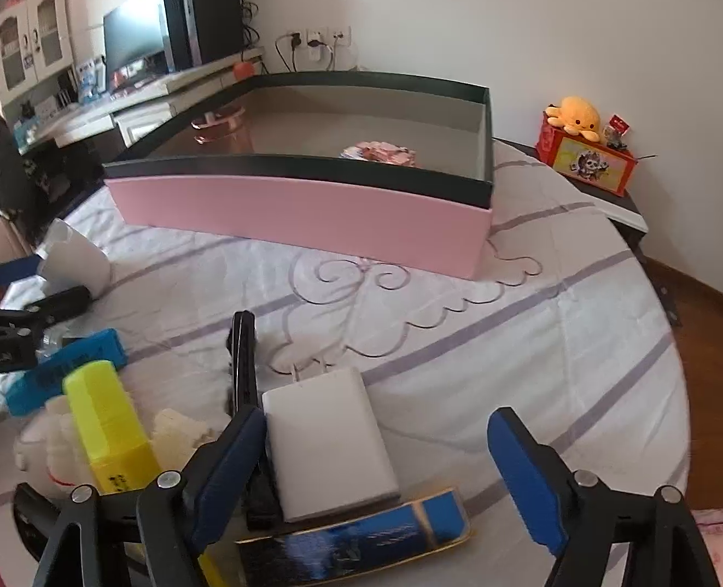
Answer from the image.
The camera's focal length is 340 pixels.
How far back from the lens is pixel [329, 159]?
[1] 11.0 centimeters
[2] 15.6 centimeters
2
closer one? pixel [227, 246] / pixel [385, 520]
[1] pixel [385, 520]
[2] pixel [227, 246]
1
For this image, is the camera closer to pixel [395, 76] or not, when compared with pixel [284, 465]?
[1] Yes
[2] No
2
Quick one: pixel [243, 583] nearer the lens than pixel [157, 325]?
[1] No
[2] Yes
2
